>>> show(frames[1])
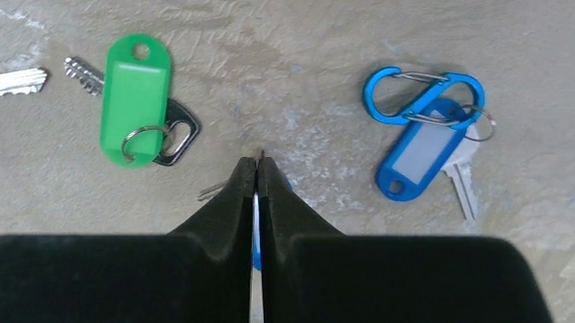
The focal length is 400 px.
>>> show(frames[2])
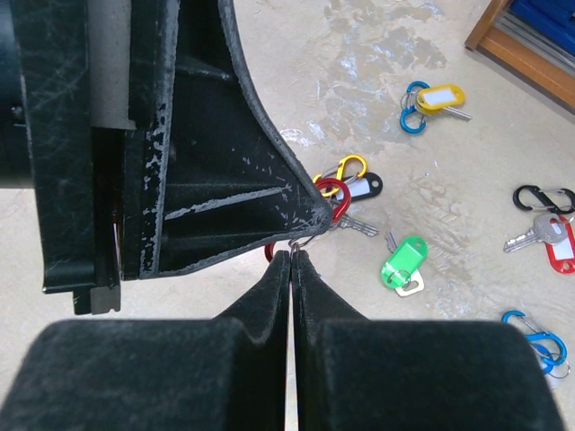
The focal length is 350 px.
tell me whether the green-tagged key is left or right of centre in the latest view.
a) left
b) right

b) right

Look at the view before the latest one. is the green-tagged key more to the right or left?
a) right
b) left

b) left

